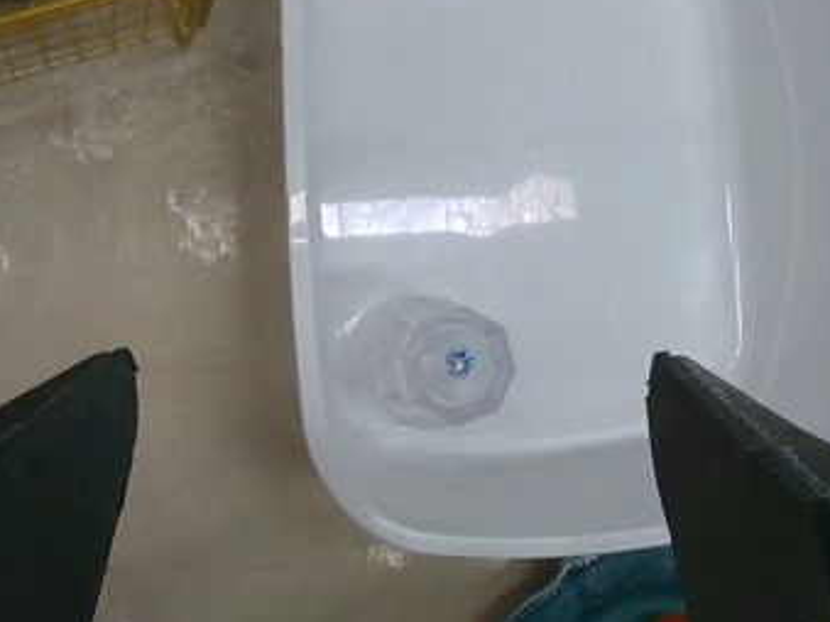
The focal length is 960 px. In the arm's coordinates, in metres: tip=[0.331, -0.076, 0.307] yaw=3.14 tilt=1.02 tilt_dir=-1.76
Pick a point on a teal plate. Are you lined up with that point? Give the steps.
Teal plate: pixel (603, 601)
Where the gripper would land if lowered straight down: (219, 361)
Offset right in the picture: about 0.182 m
Offset up in the picture: about -0.113 m
Picture right, in the arm's axes = (cos(yaw), sin(yaw)) = (cos(3.14), sin(3.14)) = (-1.000, 0.002)
Picture up, in the arm's axes = (-sin(yaw), cos(yaw)) = (-0.002, -1.000)
Move = offset right * picture right + offset up * picture up = 0.182 * (-1.000, 0.002) + (-0.113) * (-0.002, -1.000) = (-0.182, 0.113) m
New position = tip + move = (0.331, -0.076) + (-0.182, 0.113) = (0.149, 0.037) m
Distance to move = sqrt((-0.182)^2 + 0.113^2) = 0.214 m
Lined up (within 0.02 m)? 0.214 >= 0.02, so no
